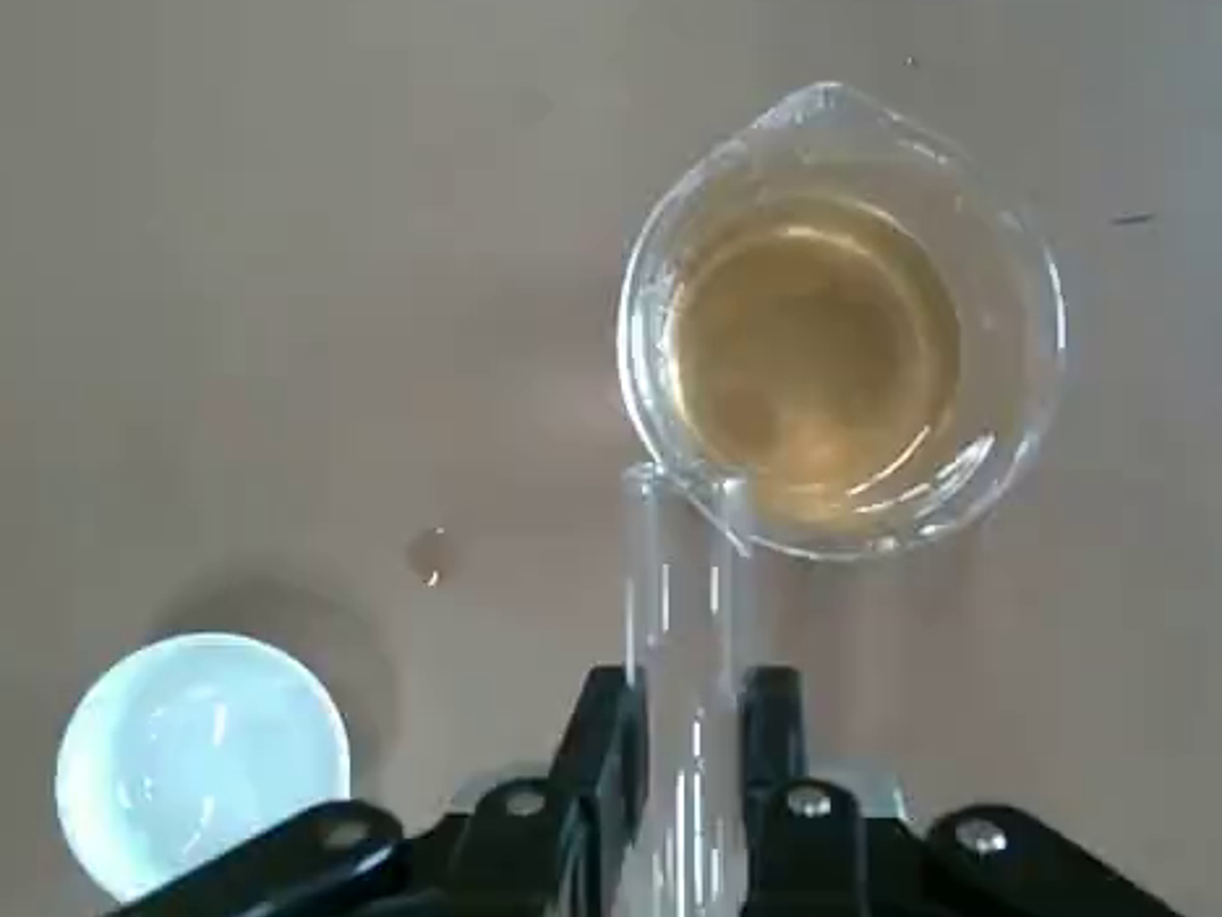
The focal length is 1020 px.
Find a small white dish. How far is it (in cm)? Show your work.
Position in the image: (204, 738)
Edge pixels: (59, 812), (322, 685)
Apparent span = sqrt((322 - 59)**2 + (812 - 685)**2) = 292 px
Physical span ~ 6.5 cm
Depth = focal length * physical span / apparent span = 1020 * 6.5 / 292 = 22.7 cm
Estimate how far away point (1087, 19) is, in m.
0.280
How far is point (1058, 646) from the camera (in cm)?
27.6
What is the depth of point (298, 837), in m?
0.102
